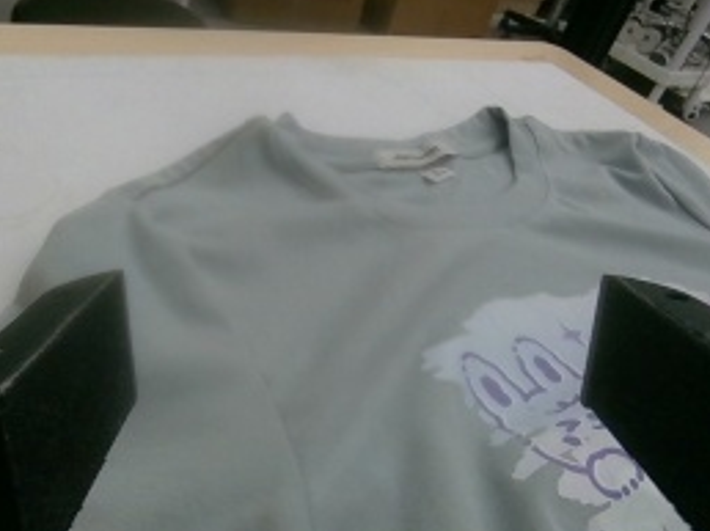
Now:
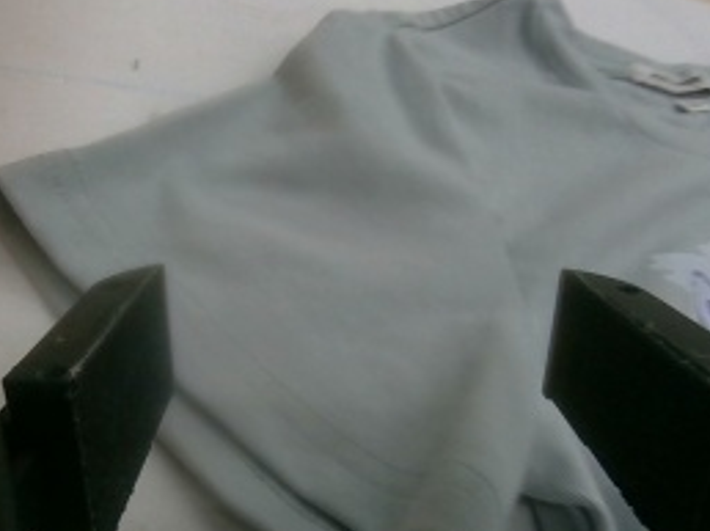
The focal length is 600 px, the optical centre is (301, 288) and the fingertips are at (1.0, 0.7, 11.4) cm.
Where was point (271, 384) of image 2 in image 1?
out of view
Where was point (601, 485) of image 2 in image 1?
out of view
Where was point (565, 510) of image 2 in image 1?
out of view
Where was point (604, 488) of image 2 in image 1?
out of view
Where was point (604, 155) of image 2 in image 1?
[363, 261]
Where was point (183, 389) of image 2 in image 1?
out of view
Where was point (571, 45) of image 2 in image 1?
[312, 157]
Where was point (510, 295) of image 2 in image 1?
[287, 469]
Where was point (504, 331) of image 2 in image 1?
[281, 519]
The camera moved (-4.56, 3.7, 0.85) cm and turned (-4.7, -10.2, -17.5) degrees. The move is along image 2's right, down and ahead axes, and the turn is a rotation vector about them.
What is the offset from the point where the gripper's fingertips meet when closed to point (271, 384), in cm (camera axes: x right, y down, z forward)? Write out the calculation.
Match in image 1: out of view, so can't triangulate
Estimated depth ~ 13.6 cm
Right of the camera = (x - centre x) * depth / focal length = (271 - 301) * 13.6 / 600 = -0.7 cm
Down from the camera = (y - centre y) * depth / focal length = (384 - 288) * 13.6 / 600 = 2.2 cm
From the fingertips = (right, down, depth) - fingertips = (-0.7, 2.2, 13.6) - (1.0, 0.7, 11.4) = (-1.7, 1.5, 2.2) cm
If I closed now, would that point be between the fingertips? no
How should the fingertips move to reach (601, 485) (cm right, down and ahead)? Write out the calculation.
Match in image 1: out of view, so can't triangulate
Estimated depth ~ 12.0 cm
Right of the camera = (x - centre x) * depth / focal length = (601 - 301) * 12.0 / 600 = 6.0 cm
Down from the camera = (y - centre y) * depth / focal length = (485 - 288) * 12.0 / 600 = 3.9 cm
From the fingertips = (right, down, depth) - fingertips = (6.0, 3.9, 12.0) - (1.0, 0.7, 11.4) = (5.0, 3.2, 0.6) cm
If I closed now, would that point be between the fingertips? no
